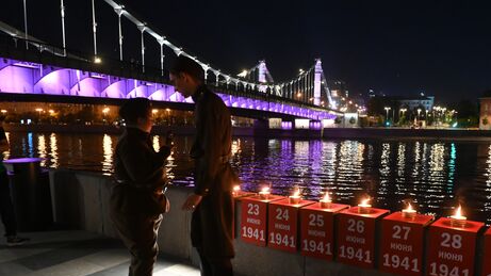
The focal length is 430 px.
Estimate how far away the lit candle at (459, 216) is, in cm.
441.0
